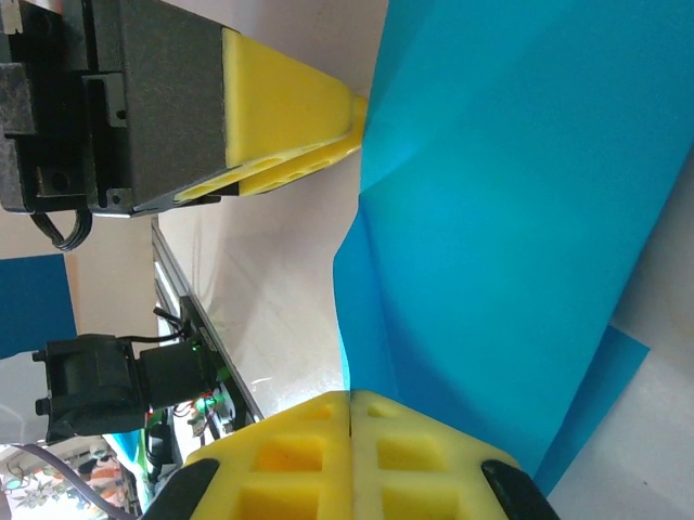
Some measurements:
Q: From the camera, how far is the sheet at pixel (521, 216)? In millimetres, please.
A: About 114 mm
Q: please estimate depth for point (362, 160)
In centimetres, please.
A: About 16.2 cm
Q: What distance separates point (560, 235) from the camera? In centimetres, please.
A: About 10.6 cm
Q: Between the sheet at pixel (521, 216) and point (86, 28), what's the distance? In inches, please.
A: About 5.5 in
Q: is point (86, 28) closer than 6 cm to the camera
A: No
